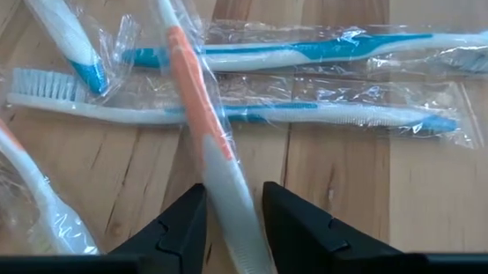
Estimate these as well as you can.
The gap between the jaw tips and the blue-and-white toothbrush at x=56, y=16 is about 10.7 cm.
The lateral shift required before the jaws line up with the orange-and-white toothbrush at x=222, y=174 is 0.7 cm left.
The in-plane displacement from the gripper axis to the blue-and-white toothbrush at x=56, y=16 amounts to 7.7 cm left and 6.4 cm up.
